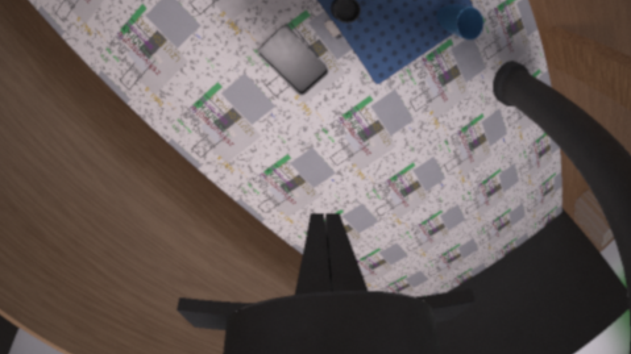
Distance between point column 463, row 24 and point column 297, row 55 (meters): 0.270 m
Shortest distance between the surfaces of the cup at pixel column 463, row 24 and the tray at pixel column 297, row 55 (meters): 0.194 m
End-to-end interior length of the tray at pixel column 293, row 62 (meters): 0.094 m
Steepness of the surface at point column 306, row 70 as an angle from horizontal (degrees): 0°
